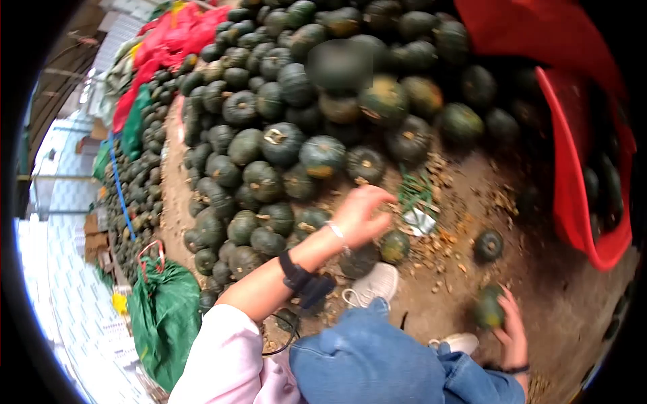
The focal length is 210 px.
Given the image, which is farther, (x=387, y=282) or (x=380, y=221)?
(x=387, y=282)

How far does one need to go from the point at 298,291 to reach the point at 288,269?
4.0 cm

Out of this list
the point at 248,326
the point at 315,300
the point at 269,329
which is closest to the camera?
the point at 248,326

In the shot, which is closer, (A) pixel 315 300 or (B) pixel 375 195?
(A) pixel 315 300

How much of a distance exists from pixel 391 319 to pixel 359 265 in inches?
9.03

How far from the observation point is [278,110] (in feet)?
1.627

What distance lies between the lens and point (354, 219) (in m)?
0.307

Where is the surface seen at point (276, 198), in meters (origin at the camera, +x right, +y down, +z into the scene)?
(-0.145, 0.002, 0.533)

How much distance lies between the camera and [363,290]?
46.6 centimetres

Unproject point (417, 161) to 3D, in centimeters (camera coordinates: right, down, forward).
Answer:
(19.8, -8.3, 44.4)

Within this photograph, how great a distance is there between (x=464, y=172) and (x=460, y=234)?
0.497 ft

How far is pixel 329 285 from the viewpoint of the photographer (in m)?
0.312

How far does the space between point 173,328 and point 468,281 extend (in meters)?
1.058

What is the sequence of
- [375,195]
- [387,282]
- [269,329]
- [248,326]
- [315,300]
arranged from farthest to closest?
[269,329]
[387,282]
[375,195]
[315,300]
[248,326]

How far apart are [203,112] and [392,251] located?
0.746 m

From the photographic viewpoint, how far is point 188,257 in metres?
0.837

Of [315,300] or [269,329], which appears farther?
[269,329]

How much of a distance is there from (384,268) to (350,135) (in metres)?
0.336

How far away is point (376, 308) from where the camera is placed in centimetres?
39.3

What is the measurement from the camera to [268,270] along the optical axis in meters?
0.277

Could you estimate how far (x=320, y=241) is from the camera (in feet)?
0.972

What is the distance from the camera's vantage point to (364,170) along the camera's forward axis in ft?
1.515

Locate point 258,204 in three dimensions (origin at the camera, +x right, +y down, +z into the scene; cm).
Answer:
(-20.3, 1.7, 54.9)
